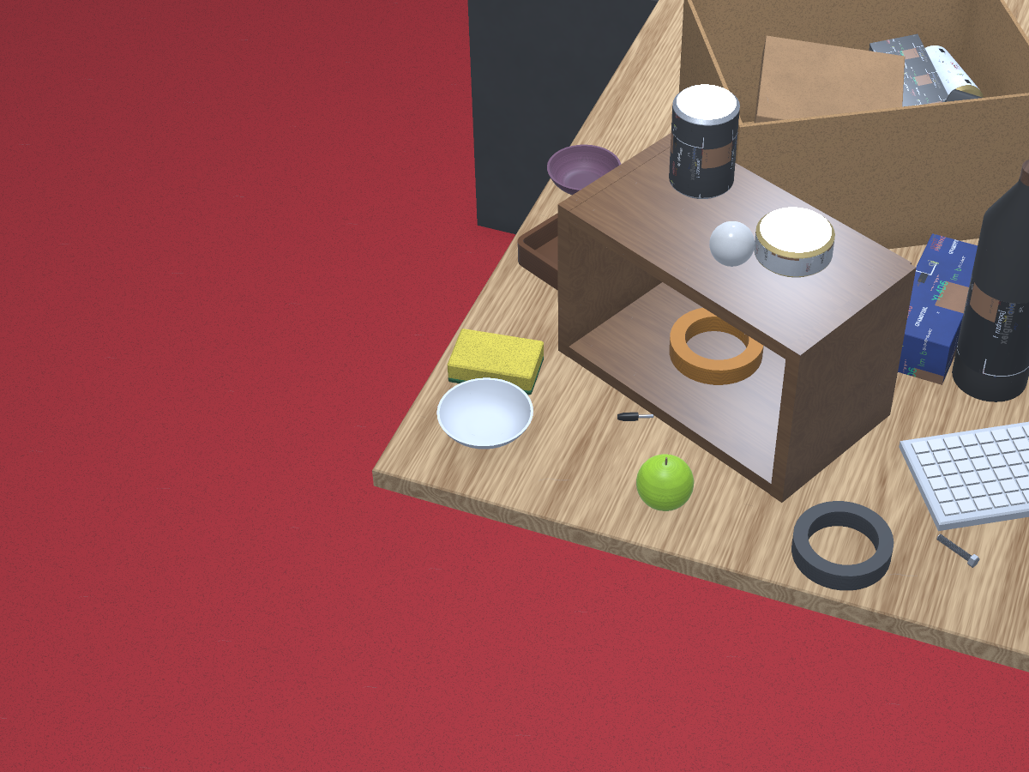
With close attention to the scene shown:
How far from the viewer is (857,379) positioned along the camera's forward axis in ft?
6.612

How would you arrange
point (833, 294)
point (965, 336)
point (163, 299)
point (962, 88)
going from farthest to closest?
point (163, 299)
point (962, 88)
point (965, 336)
point (833, 294)

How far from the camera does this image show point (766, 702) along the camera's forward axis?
2.940 meters

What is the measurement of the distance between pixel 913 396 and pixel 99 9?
286.7 centimetres

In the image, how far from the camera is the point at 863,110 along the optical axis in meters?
2.284

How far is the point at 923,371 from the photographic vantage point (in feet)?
7.108

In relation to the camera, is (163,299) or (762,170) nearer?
(762,170)

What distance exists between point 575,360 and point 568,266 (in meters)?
0.143

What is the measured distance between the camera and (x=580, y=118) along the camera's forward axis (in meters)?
3.520

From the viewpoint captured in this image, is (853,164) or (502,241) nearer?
(853,164)

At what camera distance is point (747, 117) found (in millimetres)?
2539

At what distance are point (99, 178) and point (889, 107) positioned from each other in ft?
7.079

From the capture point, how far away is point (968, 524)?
200.5 cm

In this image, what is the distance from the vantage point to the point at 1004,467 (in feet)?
6.720

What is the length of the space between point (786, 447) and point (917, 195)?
485mm

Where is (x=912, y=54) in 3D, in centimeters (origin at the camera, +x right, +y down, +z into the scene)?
(52.2, -43.4, 239.5)

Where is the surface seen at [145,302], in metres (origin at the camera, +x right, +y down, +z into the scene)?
(-0.739, -0.167, 3.663)
